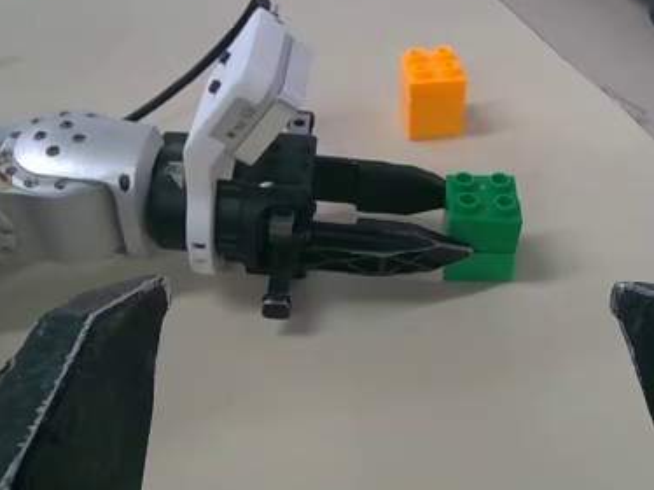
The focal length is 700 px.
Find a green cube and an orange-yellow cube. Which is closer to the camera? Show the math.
Green cube: pixel (487, 223), depth ≈ 28.7 cm
Orange-yellow cube: pixel (434, 90), depth ≈ 36.6 cm
Depths: 28.7 < 36.6
Closer to the camera: green cube
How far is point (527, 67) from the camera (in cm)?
43.8
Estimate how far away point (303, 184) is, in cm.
28.1
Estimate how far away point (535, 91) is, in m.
0.42
